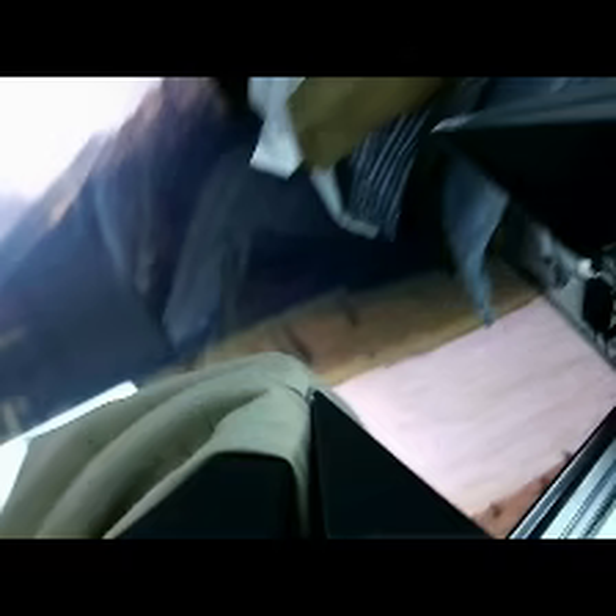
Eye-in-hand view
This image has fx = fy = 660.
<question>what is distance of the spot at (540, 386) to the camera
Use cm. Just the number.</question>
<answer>83.8</answer>
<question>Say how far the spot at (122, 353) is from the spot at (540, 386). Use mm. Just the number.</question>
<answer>521</answer>
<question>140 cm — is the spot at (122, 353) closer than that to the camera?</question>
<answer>yes</answer>
